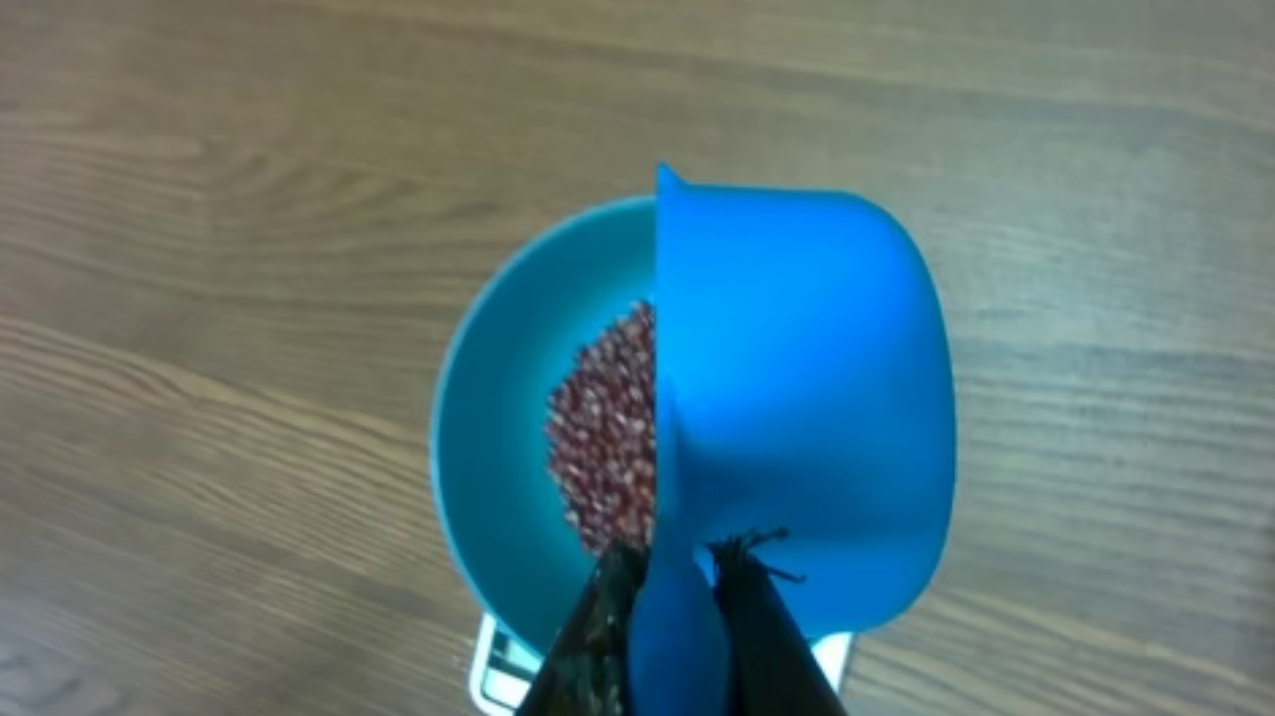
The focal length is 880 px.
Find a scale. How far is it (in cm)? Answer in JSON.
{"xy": [505, 673], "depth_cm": 37.9}
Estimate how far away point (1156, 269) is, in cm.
36.7
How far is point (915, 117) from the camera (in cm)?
40.2
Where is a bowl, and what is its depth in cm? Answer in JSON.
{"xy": [579, 275], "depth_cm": 34.5}
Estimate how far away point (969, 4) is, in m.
0.407
